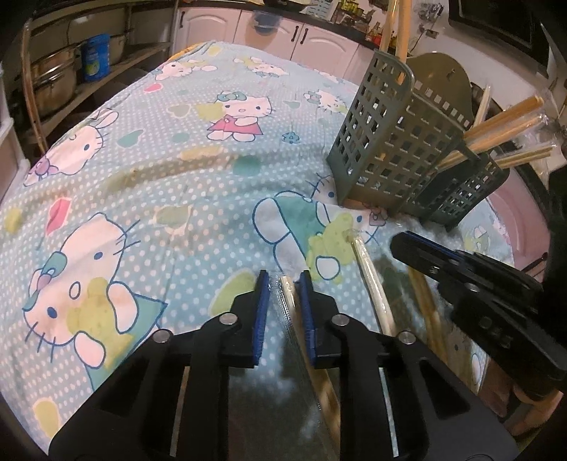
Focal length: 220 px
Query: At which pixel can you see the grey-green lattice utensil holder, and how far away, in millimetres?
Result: (400,156), 140 mm
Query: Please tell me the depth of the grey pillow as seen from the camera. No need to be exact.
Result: I can't see the grey pillow here.
